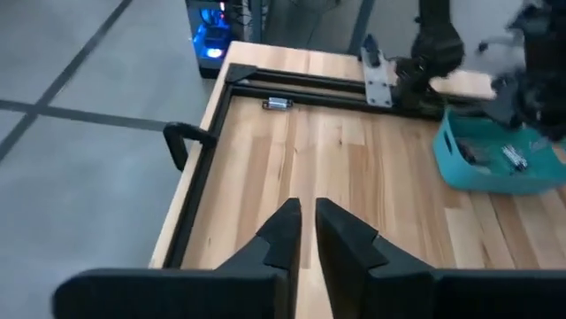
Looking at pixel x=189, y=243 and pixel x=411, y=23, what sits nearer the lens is pixel x=189, y=243.
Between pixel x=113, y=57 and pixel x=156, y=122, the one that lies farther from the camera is pixel x=113, y=57.
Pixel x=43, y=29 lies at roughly 2.06m from the camera.
